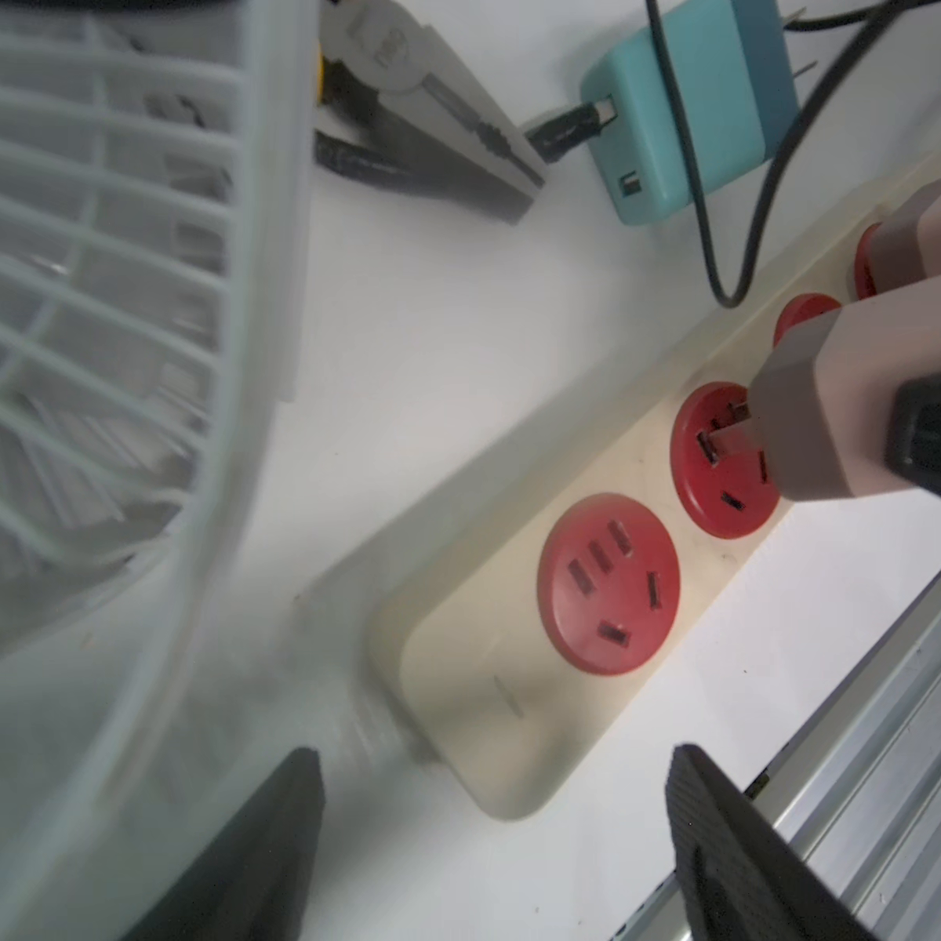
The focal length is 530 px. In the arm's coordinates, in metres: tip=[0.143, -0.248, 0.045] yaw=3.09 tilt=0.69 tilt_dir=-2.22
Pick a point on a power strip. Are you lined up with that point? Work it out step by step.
Power strip: at (475, 676)
Where the gripper would land, going straight down: (473, 745)
Error right in the picture ~ 0.000 m
Error up in the picture ~ 0.012 m
Picture right, in the arm's axes = (cos(yaw), sin(yaw)) = (cos(3.09), sin(3.09)) = (-0.999, 0.052)
Picture up, in the arm's axes = (-sin(yaw), cos(yaw)) = (-0.052, -0.999)
Move = error right * picture right + error up * picture up = 0.000 * (-0.999, 0.052) + 0.012 * (-0.052, -0.999) = (-0.001, -0.012) m
Target = tip + move = (0.143, -0.248) + (-0.001, -0.012) = (0.142, -0.260) m
Length of the move = sqrt((-0.001)**2 + (-0.012)**2) = 0.012 m
Lined up (within 0.02 m)? 0.012 < 0.02, so yes
